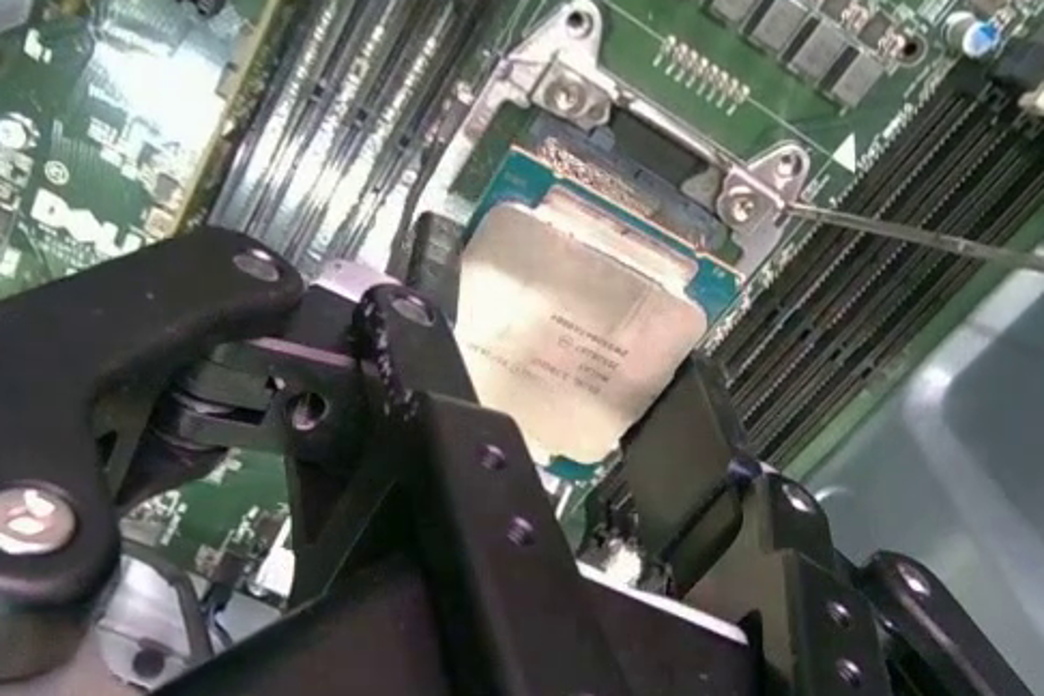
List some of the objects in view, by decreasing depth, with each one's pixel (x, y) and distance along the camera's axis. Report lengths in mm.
white plastic connector: [276, 574], 253 mm
silver cylindrical capacitor: [965, 33], 167 mm

